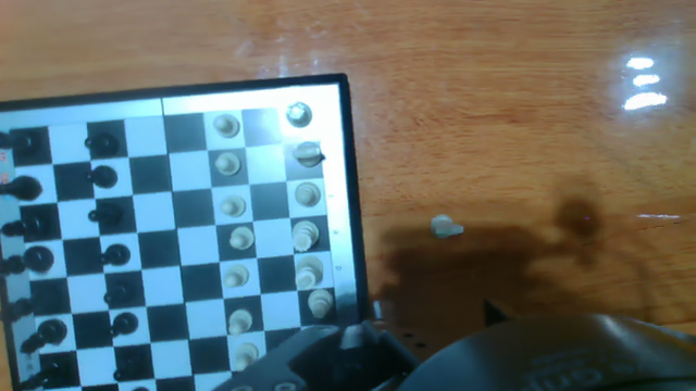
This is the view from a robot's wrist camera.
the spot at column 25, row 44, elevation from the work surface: 0.0 cm
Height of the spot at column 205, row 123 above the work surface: 1.5 cm
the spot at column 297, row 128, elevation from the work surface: 1.5 cm
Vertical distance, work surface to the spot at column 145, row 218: 1.5 cm
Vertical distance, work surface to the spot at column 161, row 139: 1.5 cm
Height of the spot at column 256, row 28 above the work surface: 0.0 cm
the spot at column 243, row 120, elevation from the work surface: 1.5 cm
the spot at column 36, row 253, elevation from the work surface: 2.0 cm
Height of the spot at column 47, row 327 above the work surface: 2.1 cm
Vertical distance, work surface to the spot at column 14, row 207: 1.5 cm
